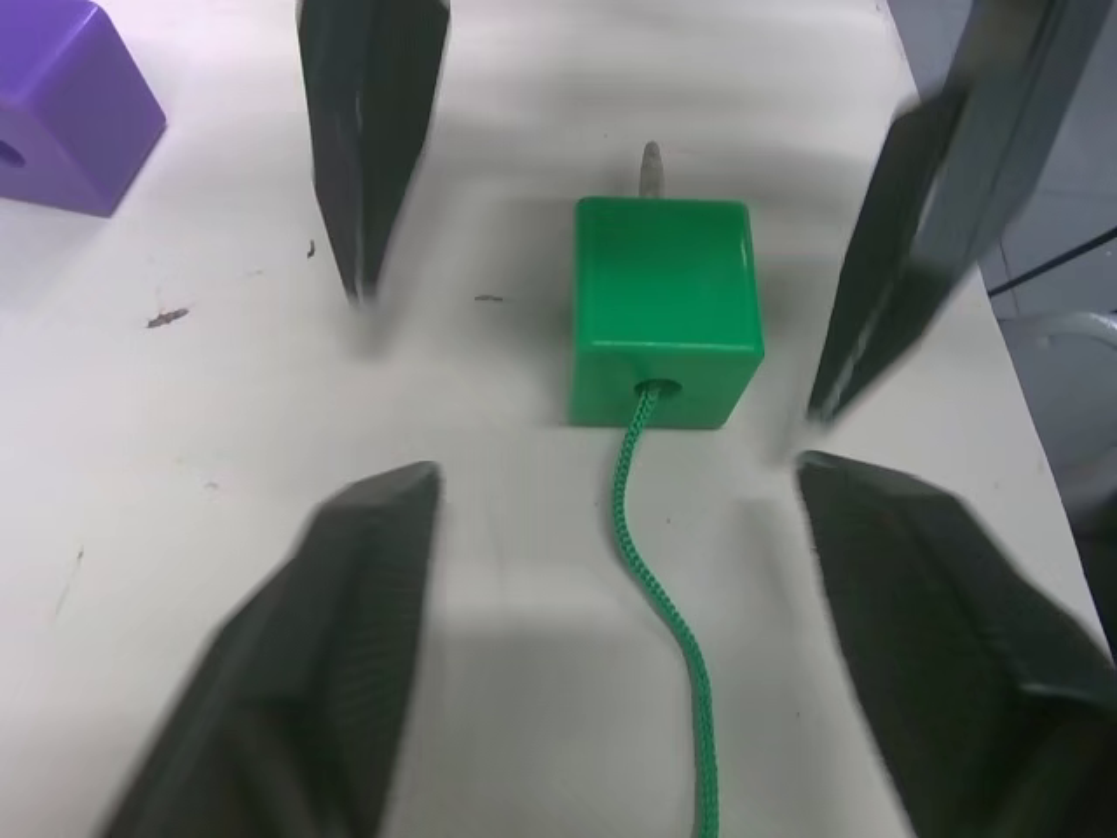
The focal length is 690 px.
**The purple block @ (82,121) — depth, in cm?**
13.1

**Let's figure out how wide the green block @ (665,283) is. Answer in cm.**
2.8

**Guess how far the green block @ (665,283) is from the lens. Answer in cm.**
10.5

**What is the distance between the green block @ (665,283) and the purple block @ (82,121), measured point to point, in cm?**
11.7

